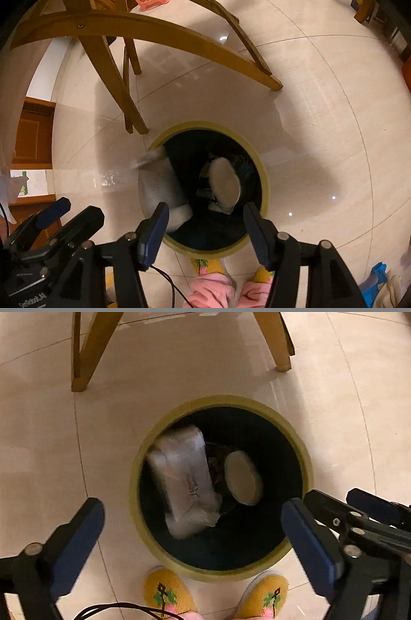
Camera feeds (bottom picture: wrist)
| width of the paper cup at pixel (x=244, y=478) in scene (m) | 0.061 |
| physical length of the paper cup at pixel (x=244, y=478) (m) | 0.103 |
